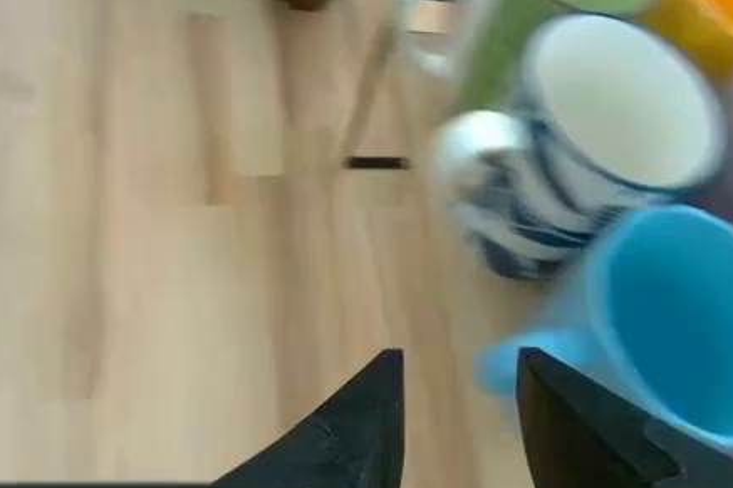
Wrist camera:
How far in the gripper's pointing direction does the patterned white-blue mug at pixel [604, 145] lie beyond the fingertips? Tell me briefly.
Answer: 4.0 inches ahead.
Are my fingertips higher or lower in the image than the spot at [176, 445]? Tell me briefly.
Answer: The fingertips are higher in the image.
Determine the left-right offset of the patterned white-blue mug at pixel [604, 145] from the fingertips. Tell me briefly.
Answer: Should be 2.2 inches to the right.
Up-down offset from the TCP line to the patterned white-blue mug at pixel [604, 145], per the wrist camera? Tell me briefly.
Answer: Go 1.2 inches up.
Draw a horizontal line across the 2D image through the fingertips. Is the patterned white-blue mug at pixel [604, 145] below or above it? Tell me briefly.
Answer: In the 2D image, the patterned white-blue mug at pixel [604, 145] is above the fingertips.
